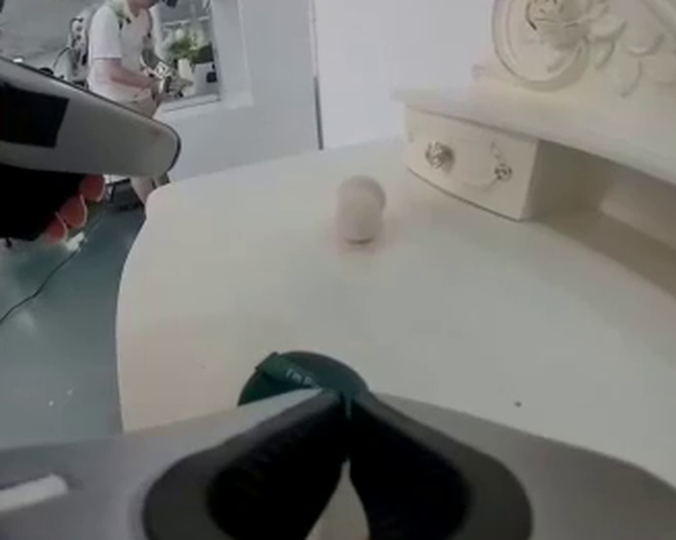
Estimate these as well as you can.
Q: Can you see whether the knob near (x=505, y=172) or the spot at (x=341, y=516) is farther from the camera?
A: knob near (x=505, y=172)
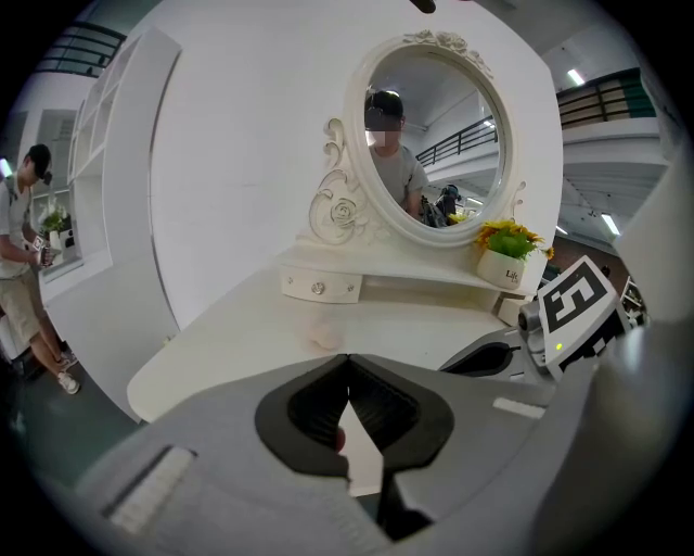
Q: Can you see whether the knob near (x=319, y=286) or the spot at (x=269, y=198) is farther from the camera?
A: spot at (x=269, y=198)
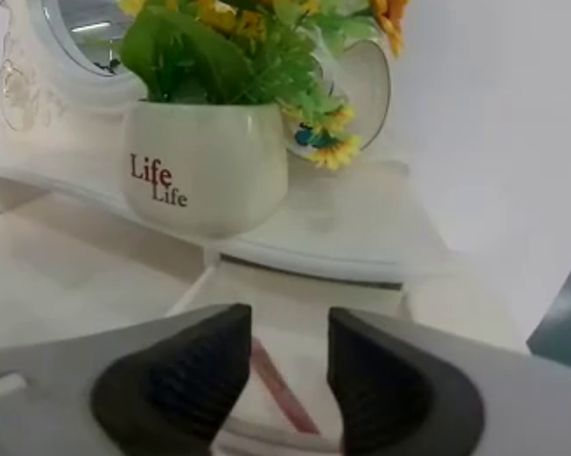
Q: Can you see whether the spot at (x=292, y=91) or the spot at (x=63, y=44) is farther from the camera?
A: spot at (x=63, y=44)
